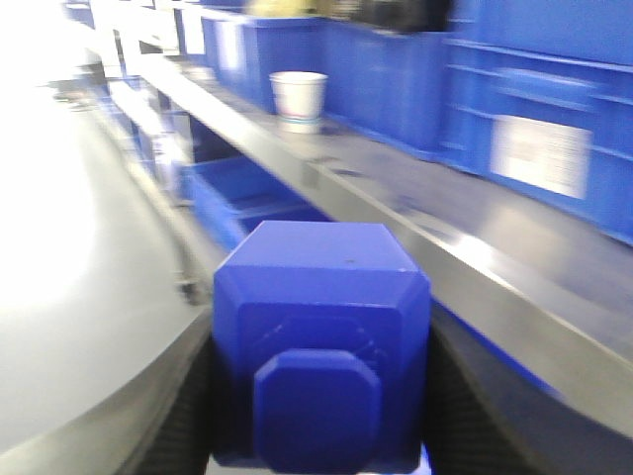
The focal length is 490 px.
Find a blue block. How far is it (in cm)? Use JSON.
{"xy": [321, 302], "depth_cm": 9.4}
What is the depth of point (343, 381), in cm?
9.2
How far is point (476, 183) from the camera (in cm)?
61.0
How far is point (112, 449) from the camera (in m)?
0.07
